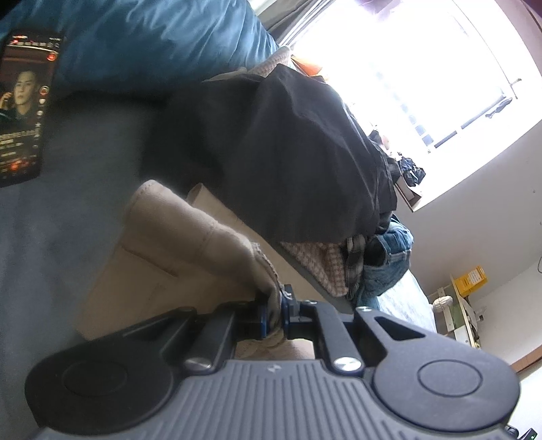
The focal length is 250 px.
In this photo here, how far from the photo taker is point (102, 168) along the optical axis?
23.0 cm

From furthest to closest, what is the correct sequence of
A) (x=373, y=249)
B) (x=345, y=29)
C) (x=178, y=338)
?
(x=345, y=29) → (x=373, y=249) → (x=178, y=338)

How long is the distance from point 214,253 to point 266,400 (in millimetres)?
66

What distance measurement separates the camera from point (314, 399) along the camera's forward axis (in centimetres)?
4.7

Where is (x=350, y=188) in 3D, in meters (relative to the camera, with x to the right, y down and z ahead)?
(0.126, -0.063, 0.379)

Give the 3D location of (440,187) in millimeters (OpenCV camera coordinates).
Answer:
(1434, -344, 1740)

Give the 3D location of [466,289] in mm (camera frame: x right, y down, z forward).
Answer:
(1700, 530, 1640)

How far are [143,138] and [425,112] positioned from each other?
2.273 m

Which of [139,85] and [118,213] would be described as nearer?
[118,213]

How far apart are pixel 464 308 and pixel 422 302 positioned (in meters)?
1.077

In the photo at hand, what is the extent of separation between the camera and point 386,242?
1.418ft

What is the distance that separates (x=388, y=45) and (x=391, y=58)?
13.3 centimetres

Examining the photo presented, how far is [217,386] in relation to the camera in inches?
2.02

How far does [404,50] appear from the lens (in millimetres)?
1436

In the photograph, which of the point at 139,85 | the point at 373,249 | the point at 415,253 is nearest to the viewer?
the point at 139,85

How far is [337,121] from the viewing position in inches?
15.03

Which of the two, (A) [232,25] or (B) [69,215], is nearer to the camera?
(B) [69,215]

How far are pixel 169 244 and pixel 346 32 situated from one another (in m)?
1.938

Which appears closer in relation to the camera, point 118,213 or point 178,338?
point 178,338

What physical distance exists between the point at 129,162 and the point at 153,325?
251 millimetres

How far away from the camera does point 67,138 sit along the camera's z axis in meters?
0.206

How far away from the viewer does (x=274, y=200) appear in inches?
13.74

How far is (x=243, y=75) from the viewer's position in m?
0.339
